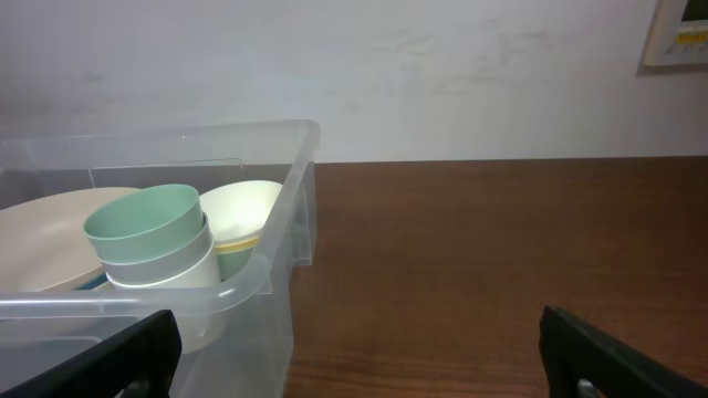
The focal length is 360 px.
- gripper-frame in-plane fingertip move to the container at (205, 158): left: 0.18 meters, then down: 0.06 meters
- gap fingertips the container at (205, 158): 0.38 meters
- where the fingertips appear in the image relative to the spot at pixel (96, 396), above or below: above
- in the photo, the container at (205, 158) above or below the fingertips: above
